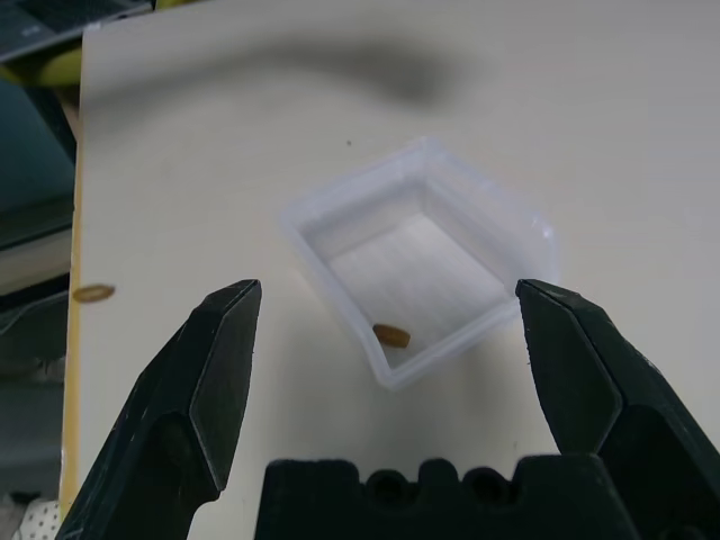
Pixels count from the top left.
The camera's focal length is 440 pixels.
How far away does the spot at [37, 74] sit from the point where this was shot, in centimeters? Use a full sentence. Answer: The camera sees the spot at [37, 74] at a depth of 59.2 cm.
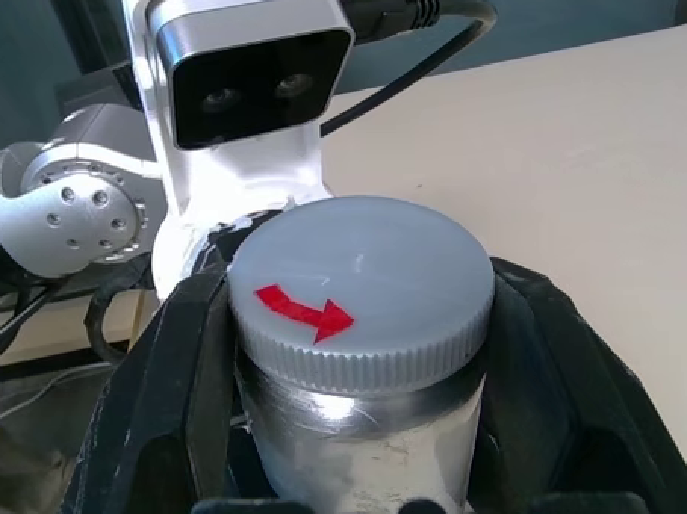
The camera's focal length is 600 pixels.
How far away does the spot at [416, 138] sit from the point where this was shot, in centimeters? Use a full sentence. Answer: The camera sees the spot at [416, 138] at a depth of 57.7 cm.
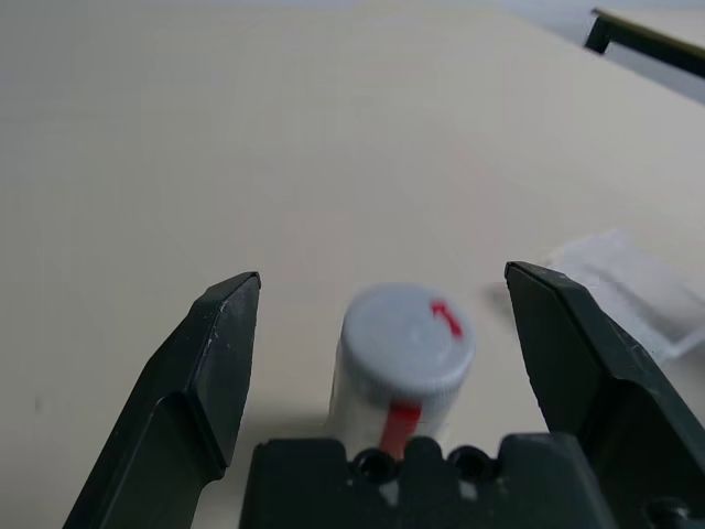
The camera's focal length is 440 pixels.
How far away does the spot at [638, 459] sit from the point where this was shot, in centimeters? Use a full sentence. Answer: The camera sees the spot at [638, 459] at a depth of 7.5 cm.
